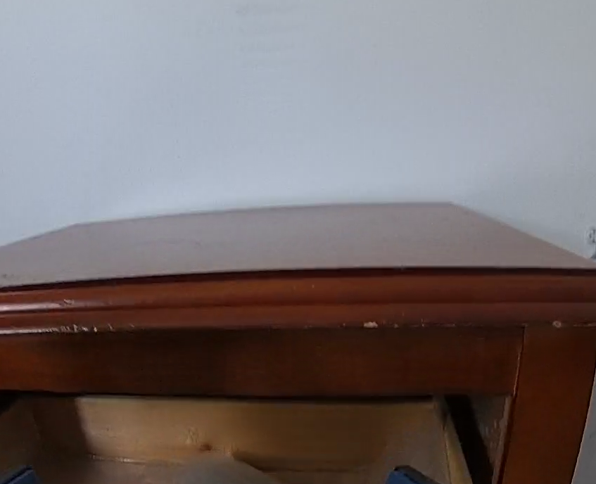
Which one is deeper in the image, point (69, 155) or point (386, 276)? Point (69, 155).
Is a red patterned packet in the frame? Nope.
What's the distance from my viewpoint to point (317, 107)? ~24.6 in.
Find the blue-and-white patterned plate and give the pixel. No blue-and-white patterned plate in view.
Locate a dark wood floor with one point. Not in view.
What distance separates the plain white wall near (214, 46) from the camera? ~24.3 in.
